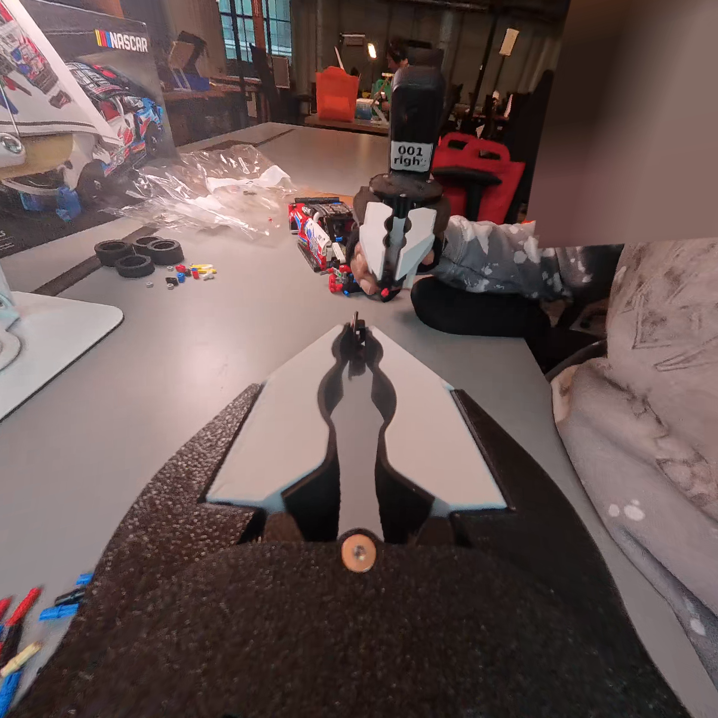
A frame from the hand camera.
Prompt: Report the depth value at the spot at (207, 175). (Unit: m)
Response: approximately 0.584m

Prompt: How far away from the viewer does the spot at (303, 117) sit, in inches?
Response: approximately 123.0in

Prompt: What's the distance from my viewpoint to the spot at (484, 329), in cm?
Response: approximately 38.1cm

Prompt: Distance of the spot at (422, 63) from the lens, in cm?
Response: approximately 24.5cm

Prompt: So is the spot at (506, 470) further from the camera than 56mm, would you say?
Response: yes

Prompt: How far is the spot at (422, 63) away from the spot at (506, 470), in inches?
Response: approximately 12.6in

